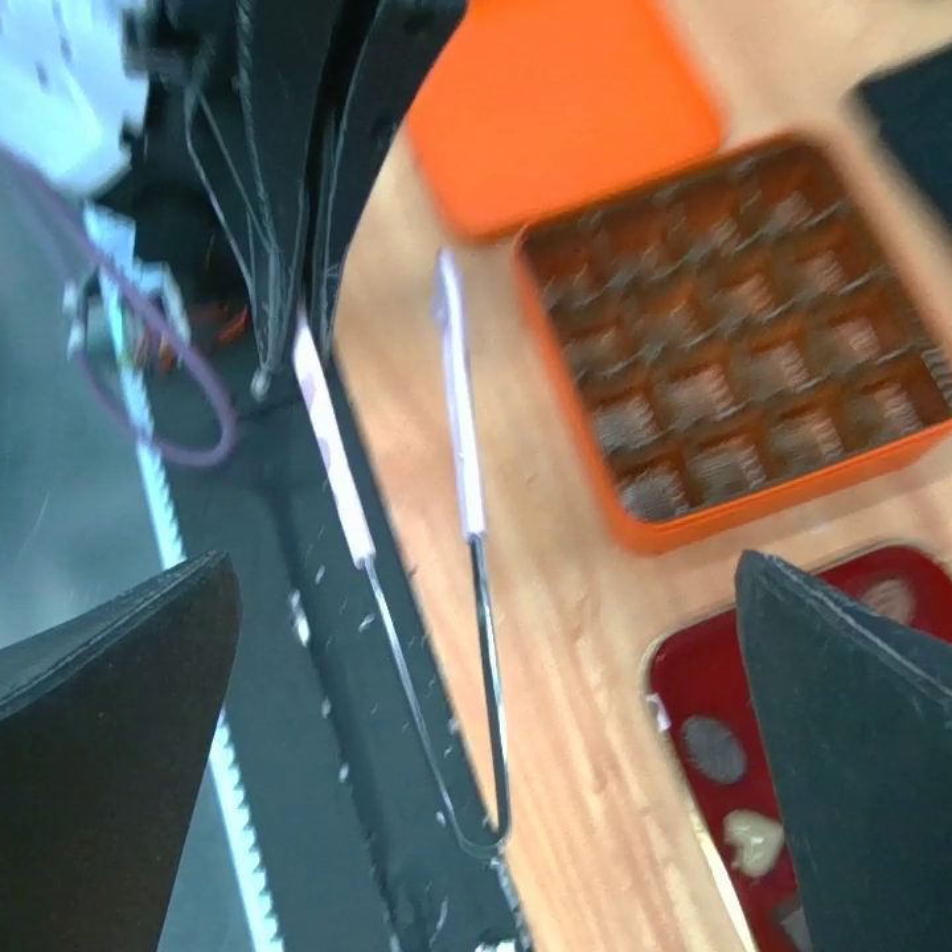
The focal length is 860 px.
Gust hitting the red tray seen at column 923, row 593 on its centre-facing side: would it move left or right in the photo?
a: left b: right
b

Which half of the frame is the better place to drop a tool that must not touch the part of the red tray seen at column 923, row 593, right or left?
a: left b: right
a

